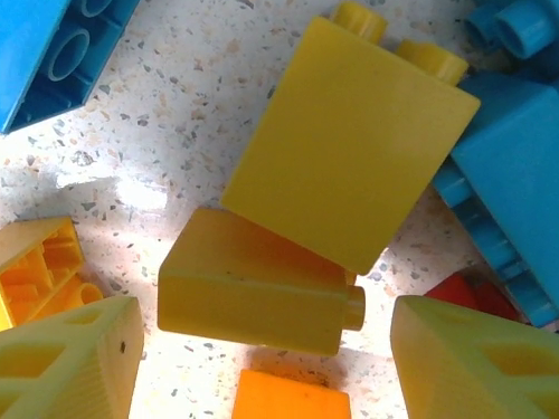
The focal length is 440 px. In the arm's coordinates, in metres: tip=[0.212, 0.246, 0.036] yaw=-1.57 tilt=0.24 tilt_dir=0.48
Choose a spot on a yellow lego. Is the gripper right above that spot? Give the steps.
Yellow lego: pixel (258, 291)
Spot straight below the gripper: (266, 317)
Offset right in the picture ≈ -0.001 m
Offset up in the picture ≈ 0.010 m
Picture right, in the arm's axes = (cos(yaw), sin(yaw)) = (cos(-1.57), sin(-1.57)) = (0.001, -1.000)
Picture up, in the arm's axes = (-sin(yaw), cos(yaw)) = (1.000, 0.001)
Move = offset right × picture right + offset up × picture up = -0.001 × (0.001, -1.000) + 0.010 × (1.000, 0.001) = (0.010, 0.001) m
Goal = tip + move = (0.212, 0.246) + (0.010, 0.001) = (0.222, 0.247) m
Distance to move = √(0.010² + 0.001²) = 0.010 m
Lined up (within 0.02 m)? 0.010 < 0.02, so yes
